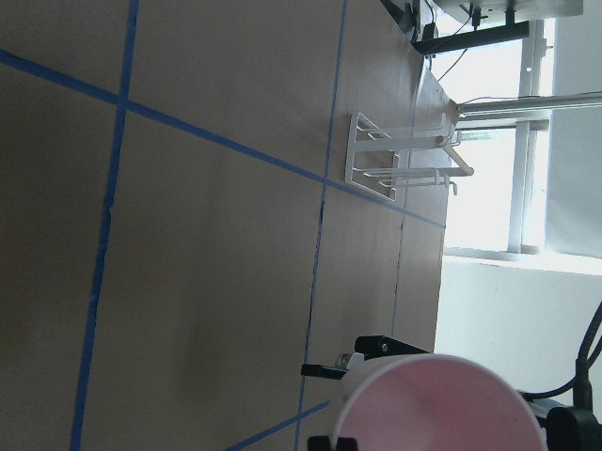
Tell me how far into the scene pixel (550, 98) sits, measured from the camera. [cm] 126.0 centimeters
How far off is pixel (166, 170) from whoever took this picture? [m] 0.462 meters
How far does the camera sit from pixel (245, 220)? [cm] 57.5 centimeters
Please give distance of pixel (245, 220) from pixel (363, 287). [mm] 408 millimeters
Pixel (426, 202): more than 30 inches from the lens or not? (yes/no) Yes
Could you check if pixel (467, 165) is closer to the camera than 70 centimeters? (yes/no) No
